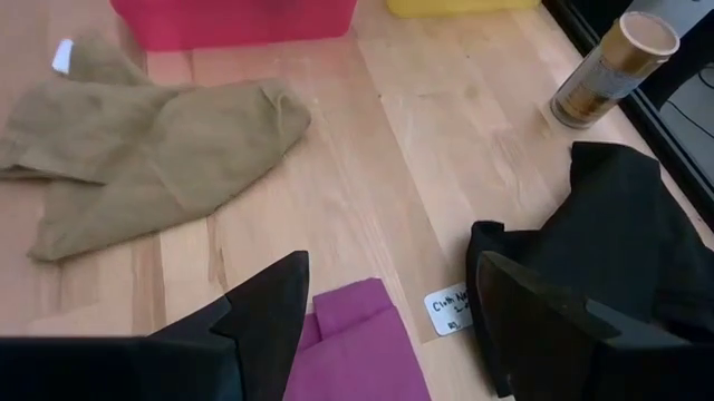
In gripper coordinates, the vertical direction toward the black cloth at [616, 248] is down.
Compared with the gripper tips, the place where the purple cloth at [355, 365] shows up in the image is lower.
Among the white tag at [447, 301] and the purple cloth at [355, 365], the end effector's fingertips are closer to the purple cloth.
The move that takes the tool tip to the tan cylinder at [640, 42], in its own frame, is 25.0 centimetres to the right, 7.8 centimetres up and 26.9 centimetres forward.
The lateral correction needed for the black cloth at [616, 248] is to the right.
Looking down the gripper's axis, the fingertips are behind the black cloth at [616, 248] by 18.2 centimetres.
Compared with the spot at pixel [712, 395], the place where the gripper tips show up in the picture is higher.
